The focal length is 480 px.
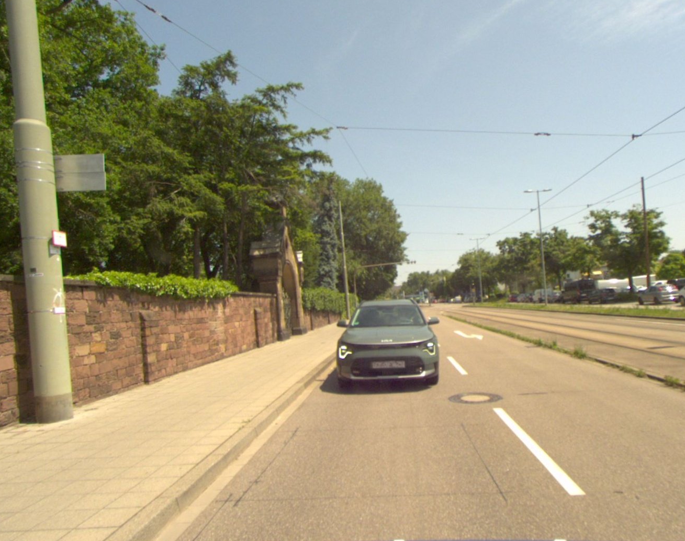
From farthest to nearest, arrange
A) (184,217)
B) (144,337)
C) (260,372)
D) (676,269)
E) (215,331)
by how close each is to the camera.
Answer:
(676,269) → (184,217) → (215,331) → (260,372) → (144,337)

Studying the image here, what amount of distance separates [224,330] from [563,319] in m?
19.4

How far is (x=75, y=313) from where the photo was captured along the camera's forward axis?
804 cm

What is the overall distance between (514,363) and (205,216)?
1251 centimetres

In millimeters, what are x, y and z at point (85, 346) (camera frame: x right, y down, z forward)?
(-4042, 1244, 8151)

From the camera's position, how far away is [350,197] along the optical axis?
59.2 metres

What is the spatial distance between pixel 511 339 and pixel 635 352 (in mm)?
6168

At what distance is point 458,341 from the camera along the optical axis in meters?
17.6

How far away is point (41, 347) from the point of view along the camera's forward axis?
21.7ft

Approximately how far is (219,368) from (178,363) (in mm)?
1763

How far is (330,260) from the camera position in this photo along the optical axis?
48.0m

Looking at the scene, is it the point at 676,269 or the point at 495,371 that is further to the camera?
the point at 676,269

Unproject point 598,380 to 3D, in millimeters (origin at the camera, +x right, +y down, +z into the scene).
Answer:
(4934, 2088, 8445)

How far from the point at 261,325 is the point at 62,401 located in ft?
34.7

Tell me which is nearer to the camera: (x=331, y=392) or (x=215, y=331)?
(x=331, y=392)

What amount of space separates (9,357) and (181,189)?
12.8 meters

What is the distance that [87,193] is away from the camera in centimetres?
709

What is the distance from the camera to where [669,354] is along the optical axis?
10.4 m

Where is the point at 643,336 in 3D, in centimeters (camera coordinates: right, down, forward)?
(975, 212, 1415)

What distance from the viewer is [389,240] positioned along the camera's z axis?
193 feet

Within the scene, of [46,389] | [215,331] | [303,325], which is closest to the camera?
[46,389]

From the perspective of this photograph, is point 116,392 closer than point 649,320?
Yes

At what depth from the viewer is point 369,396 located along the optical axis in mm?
8150
